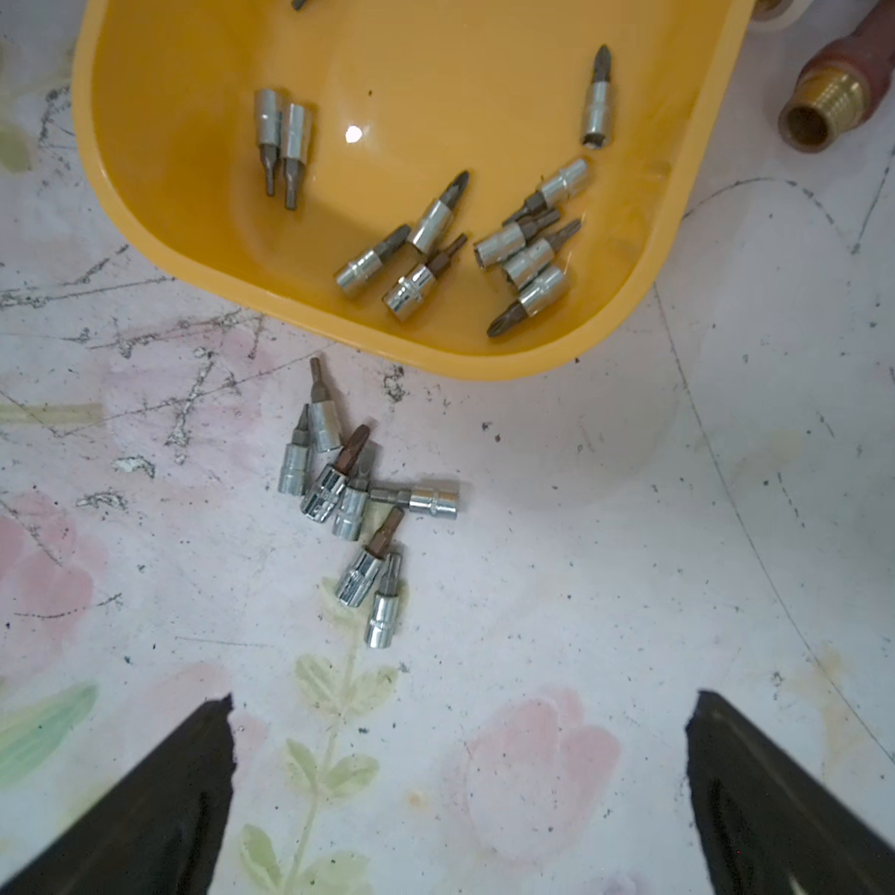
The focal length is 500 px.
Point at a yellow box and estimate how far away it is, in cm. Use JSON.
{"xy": [454, 85], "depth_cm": 19.0}
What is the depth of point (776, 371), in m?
0.189
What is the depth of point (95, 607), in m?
0.205
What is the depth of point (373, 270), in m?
0.189
